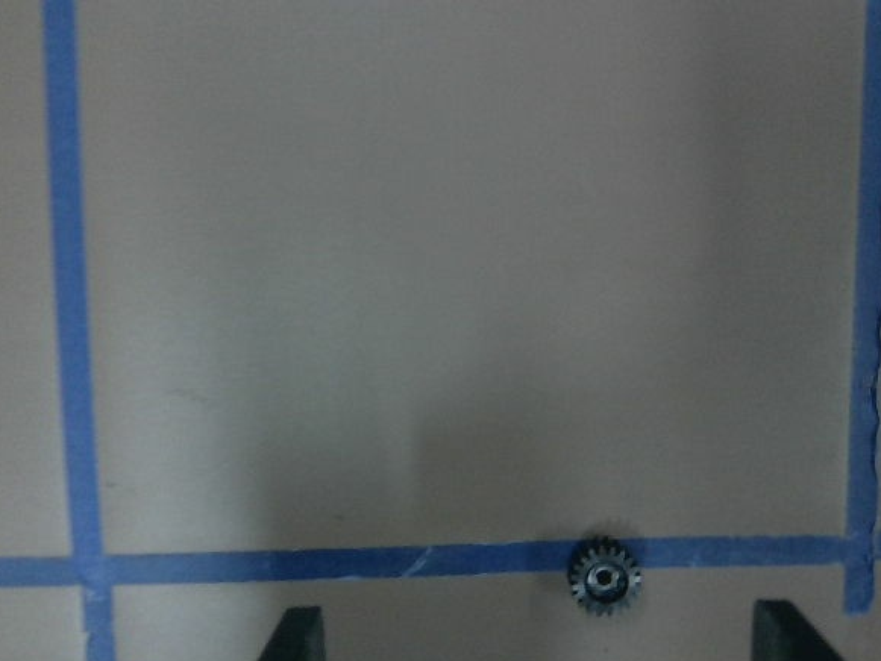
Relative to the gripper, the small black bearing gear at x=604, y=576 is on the right.
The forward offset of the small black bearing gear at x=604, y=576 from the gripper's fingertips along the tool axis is 5.9 centimetres.
